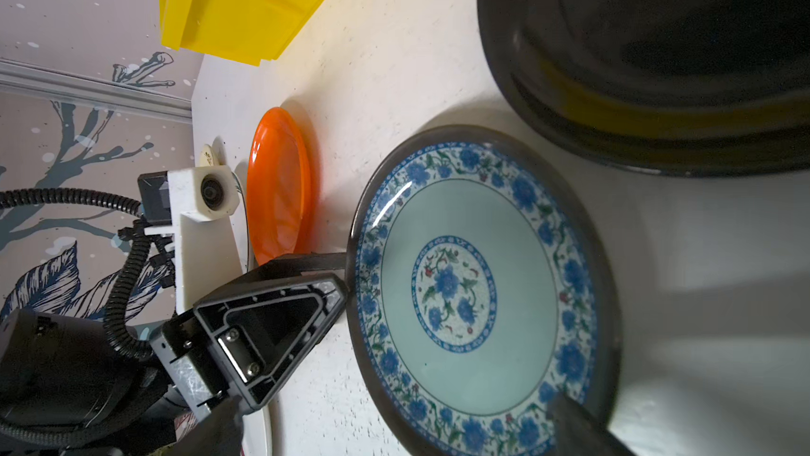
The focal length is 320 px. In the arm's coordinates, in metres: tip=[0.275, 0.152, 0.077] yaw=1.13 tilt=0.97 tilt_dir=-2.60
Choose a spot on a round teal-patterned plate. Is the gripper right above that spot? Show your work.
Round teal-patterned plate: at (484, 304)
Going straight down, the gripper lands at: (515, 363)
Error right in the picture: about -0.015 m
Error up in the picture: about 0.020 m
Picture right, in the arm's axes = (cos(yaw), sin(yaw)) = (cos(1.13), sin(1.13)) = (0.427, 0.904)
Picture up, in the arm's axes = (-sin(yaw), cos(yaw)) = (-0.904, 0.427)
Move = error right * picture right + error up * picture up = -0.015 * (0.427, 0.904) + 0.020 * (-0.904, 0.427) = (-0.024, -0.005) m
New position = tip + move = (0.275, 0.152) + (-0.024, -0.005) = (0.251, 0.147) m
Length of the move = sqrt((-0.024)^2 + (-0.005)^2) = 0.025 m
Lined up (within 0.02 m)? 0.025 >= 0.02, so no
